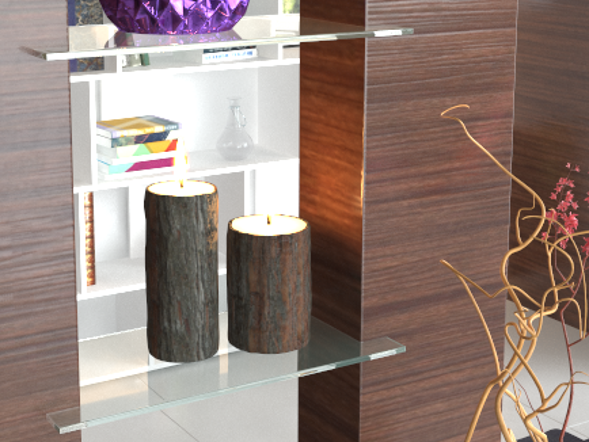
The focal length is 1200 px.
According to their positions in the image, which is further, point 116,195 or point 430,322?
point 116,195

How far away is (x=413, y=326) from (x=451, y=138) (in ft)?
0.59

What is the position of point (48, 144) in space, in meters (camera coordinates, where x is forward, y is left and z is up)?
(0.91, 0.19, 0.06)

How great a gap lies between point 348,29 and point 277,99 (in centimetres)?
331

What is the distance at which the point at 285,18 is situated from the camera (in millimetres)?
1114

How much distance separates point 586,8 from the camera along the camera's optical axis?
444 cm

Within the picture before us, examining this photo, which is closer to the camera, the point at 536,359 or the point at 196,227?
the point at 196,227

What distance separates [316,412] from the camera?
1204mm

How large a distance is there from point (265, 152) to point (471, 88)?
323cm

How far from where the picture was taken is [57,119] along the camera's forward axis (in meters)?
0.91

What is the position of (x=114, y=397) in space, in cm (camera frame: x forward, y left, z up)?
(99, 15, -14)

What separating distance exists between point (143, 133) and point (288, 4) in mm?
840

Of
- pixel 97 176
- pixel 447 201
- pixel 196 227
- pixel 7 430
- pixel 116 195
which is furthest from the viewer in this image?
pixel 116 195

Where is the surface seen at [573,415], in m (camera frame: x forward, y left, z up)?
(3.98, -0.90, -0.63)

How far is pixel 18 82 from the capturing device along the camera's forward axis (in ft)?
2.90

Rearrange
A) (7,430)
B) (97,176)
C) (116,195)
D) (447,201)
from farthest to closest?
1. (116,195)
2. (97,176)
3. (447,201)
4. (7,430)

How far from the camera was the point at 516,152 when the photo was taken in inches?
192

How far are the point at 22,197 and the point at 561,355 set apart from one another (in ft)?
12.4

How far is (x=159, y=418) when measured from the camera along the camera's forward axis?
3.93 meters

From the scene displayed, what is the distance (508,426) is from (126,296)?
1.37 metres

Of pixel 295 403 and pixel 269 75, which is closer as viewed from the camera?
pixel 295 403

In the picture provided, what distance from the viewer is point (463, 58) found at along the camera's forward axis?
1.11m

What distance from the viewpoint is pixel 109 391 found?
1.01 meters
